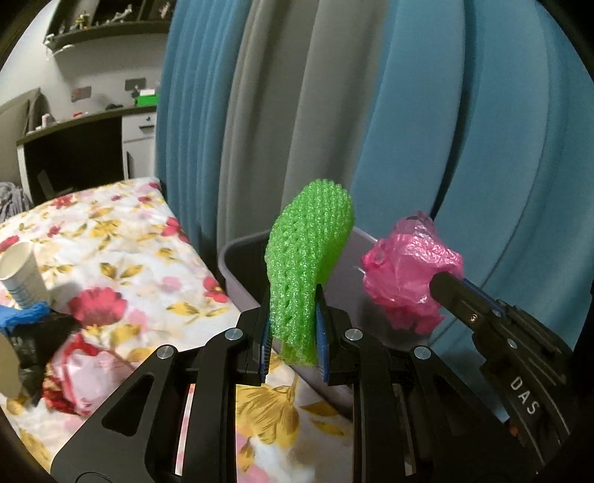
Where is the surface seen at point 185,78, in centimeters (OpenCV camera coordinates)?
(-39.1, -56.5, 59.3)

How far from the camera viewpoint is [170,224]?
1.105 feet

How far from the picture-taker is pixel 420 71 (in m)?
0.207

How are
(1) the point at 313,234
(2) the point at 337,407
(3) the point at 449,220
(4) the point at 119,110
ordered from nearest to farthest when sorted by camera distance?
(1) the point at 313,234 < (2) the point at 337,407 < (3) the point at 449,220 < (4) the point at 119,110

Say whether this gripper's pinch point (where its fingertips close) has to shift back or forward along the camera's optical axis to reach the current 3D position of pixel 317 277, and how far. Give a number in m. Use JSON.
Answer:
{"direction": "back", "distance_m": 0.021}

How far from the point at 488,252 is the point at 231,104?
507mm

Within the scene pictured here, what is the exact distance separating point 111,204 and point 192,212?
0.363 meters

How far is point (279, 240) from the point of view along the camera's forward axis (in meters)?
0.119

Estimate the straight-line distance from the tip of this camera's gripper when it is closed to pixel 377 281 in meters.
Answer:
0.059

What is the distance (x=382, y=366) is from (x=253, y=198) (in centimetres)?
42.4

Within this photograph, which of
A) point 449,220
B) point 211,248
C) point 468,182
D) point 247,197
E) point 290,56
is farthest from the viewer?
point 211,248

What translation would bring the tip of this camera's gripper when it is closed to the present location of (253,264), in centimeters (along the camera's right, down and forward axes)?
(-5.4, 0.1, 16.1)

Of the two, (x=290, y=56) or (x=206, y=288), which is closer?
(x=206, y=288)

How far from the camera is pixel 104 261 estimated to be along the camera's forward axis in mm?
230

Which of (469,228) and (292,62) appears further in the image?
(292,62)

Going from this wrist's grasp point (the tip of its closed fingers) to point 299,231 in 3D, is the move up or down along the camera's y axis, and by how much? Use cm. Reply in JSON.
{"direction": "up", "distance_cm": 3.8}

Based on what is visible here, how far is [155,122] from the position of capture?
96.9 centimetres

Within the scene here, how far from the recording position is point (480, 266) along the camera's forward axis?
0.744 feet

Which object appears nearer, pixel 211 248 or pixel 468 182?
pixel 468 182

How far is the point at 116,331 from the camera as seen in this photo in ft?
0.534

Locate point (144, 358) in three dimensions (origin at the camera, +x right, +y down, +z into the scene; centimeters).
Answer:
(-14.1, 11.4, 15.4)

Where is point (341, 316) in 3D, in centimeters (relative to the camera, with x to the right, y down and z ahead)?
(2.0, 3.4, 9.3)

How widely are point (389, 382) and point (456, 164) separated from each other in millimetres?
303

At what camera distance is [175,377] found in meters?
0.058

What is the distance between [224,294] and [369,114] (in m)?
0.327

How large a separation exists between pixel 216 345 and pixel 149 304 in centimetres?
19.3

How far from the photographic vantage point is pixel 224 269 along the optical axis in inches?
8.53
